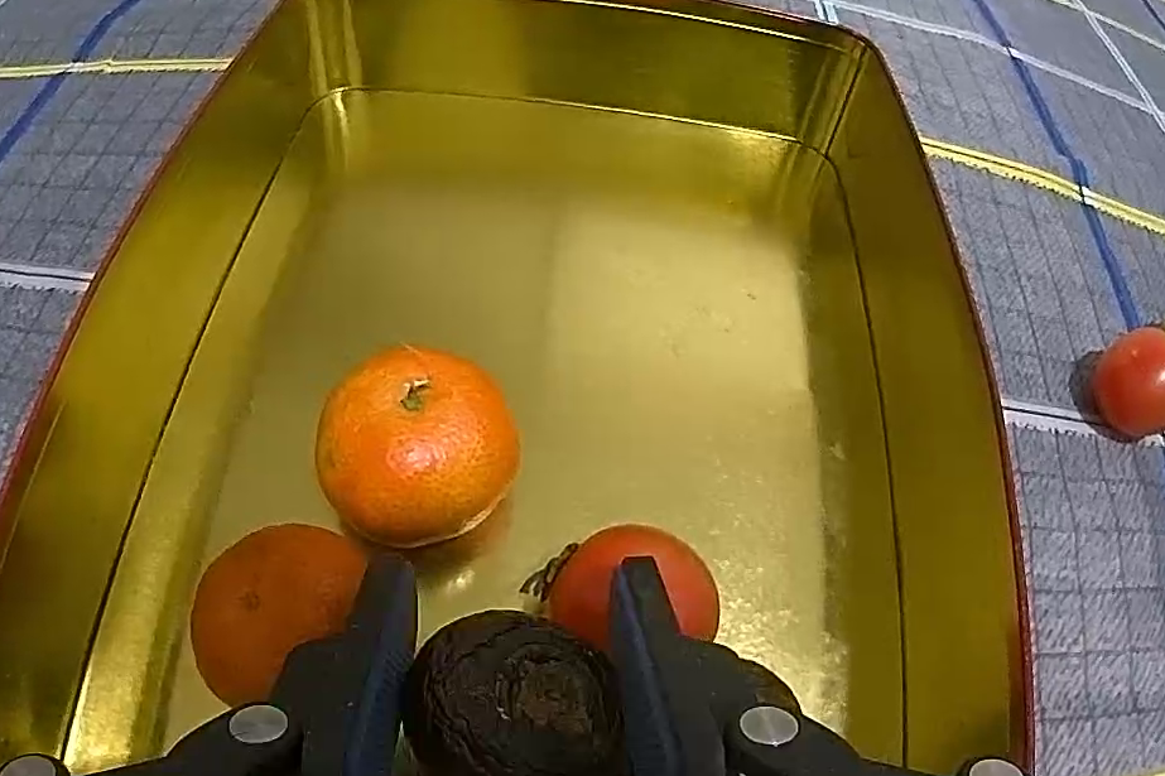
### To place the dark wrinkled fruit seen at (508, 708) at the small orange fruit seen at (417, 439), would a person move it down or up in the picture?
Up.

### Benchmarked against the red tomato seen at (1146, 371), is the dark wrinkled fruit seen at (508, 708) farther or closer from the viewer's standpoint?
Closer.

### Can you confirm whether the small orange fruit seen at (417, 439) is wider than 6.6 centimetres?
No.

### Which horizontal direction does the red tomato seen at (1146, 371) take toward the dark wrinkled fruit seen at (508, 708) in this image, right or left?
Left.

